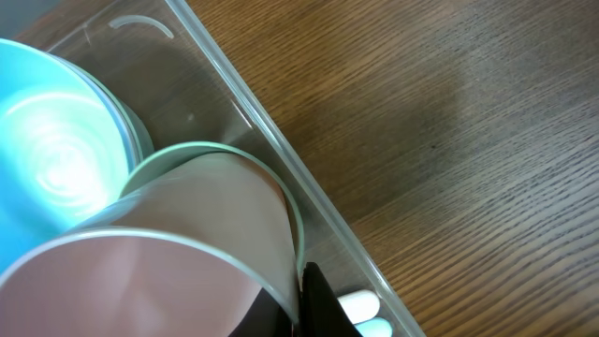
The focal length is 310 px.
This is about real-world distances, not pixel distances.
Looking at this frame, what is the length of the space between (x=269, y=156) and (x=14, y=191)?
0.154 m

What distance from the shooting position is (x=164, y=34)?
0.632 ft

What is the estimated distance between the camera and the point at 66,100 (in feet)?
0.544

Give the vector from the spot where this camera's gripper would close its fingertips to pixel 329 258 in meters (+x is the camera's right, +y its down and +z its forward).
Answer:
(0.022, 0.030, 0.119)

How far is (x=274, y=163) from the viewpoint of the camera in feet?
0.672

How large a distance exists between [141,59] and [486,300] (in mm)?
294

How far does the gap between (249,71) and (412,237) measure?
16.0cm

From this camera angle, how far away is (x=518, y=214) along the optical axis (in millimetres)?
216

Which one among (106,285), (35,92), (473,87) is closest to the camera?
(106,285)

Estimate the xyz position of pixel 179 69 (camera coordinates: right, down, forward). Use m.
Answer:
(-0.078, -0.064, 0.195)

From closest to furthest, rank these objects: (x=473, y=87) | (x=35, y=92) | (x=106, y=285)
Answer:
1. (x=106, y=285)
2. (x=35, y=92)
3. (x=473, y=87)

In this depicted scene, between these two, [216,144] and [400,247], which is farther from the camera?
[400,247]

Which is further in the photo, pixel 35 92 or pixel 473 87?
pixel 473 87

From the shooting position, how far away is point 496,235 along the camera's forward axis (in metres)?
0.217

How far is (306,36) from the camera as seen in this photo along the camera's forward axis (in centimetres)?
19.6

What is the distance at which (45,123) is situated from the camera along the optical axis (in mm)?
170

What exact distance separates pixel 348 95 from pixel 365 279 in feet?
0.424

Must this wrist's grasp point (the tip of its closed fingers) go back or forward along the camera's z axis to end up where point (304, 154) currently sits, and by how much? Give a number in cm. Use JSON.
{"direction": "forward", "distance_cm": 11.0}

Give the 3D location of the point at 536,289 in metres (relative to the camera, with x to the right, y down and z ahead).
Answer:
(0.176, 0.090, 0.223)

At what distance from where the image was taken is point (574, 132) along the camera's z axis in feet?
0.692

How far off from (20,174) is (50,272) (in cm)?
14.4

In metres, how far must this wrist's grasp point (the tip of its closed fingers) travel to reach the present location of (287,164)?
0.116

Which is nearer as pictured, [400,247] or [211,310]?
[211,310]

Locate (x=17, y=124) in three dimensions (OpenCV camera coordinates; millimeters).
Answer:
(-159, -25, 170)

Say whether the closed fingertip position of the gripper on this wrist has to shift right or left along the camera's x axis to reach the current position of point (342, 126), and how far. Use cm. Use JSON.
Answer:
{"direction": "right", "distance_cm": 2.9}

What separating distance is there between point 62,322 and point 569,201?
29.3 centimetres

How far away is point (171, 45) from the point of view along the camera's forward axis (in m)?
0.194
